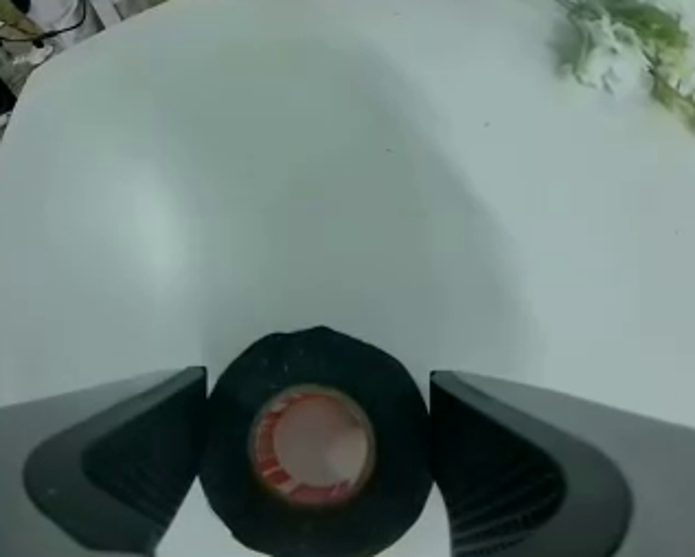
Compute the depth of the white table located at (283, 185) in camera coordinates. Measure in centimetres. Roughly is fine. 16 cm.
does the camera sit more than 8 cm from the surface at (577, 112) Yes.
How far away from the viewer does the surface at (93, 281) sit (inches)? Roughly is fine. 6 in.
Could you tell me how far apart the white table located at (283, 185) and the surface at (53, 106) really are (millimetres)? 283 mm.
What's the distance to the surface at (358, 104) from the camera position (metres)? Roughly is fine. 0.18 m.
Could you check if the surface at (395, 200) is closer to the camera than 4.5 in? No.
